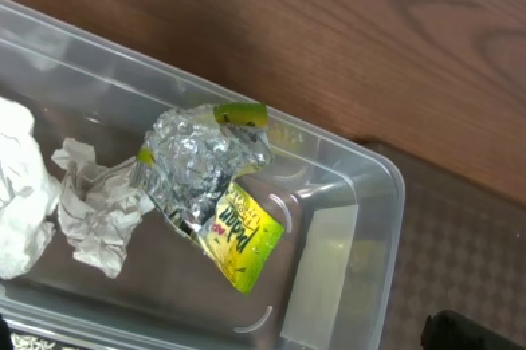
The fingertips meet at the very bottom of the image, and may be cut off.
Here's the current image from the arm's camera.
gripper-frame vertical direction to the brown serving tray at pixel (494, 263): down
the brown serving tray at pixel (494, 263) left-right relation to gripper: right
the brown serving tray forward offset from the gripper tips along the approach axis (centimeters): 23
